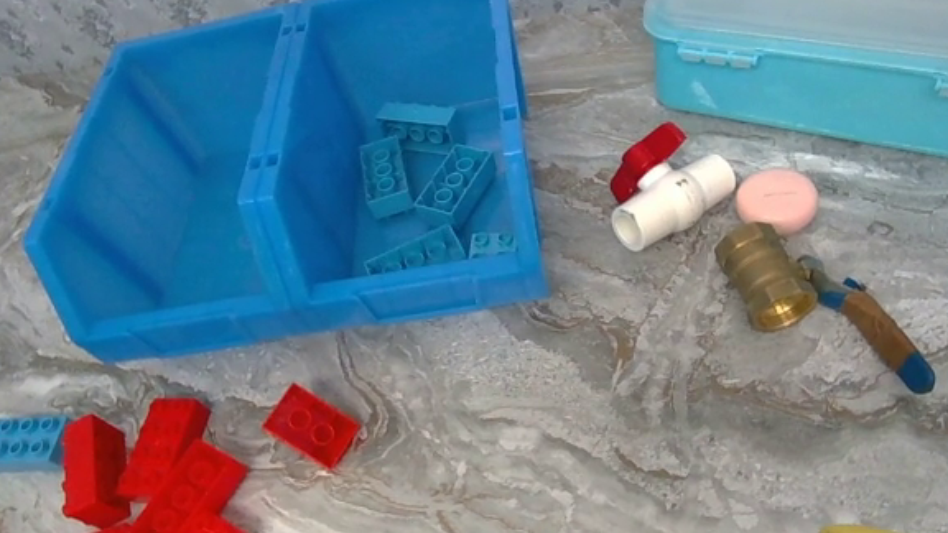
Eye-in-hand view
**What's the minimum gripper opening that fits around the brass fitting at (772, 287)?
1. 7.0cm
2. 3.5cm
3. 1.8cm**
2.

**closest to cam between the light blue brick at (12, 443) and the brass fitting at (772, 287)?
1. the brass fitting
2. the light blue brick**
1.

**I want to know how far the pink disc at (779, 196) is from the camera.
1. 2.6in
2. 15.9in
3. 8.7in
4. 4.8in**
2.

